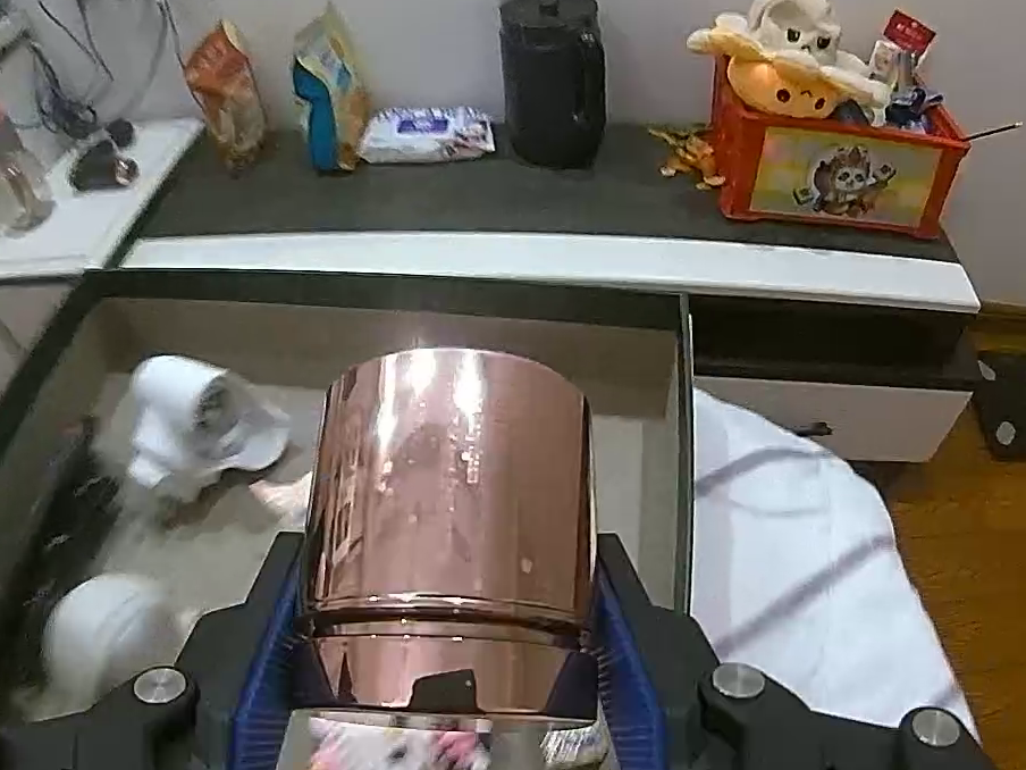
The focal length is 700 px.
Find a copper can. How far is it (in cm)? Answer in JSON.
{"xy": [453, 493], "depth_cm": 9.6}
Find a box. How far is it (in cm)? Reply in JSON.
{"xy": [806, 170], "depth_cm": 75.9}
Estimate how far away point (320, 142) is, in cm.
94.9
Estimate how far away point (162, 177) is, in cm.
100.7
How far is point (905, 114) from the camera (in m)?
0.724
